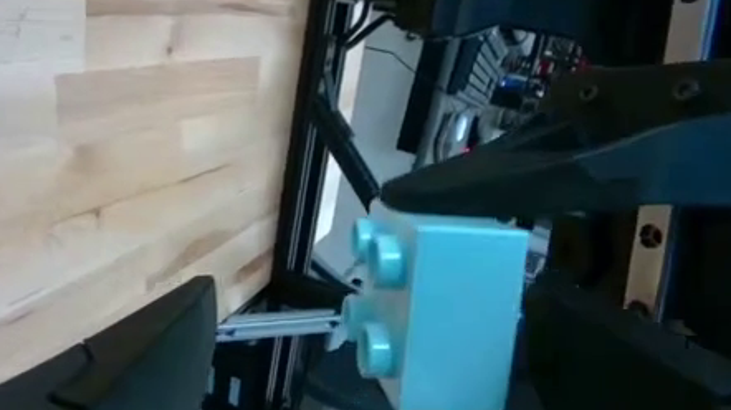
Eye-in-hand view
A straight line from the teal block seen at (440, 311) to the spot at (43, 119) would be 270 millimeters long.
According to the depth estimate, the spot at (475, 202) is 102 millimeters from the camera.
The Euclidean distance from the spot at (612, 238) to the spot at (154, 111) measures 302 millimeters.
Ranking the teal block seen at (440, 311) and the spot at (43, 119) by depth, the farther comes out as the spot at (43, 119).
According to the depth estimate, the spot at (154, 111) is 357 millimeters from the camera.
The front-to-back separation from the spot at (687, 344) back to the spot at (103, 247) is 268 millimeters.
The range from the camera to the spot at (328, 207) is 728 millimeters.
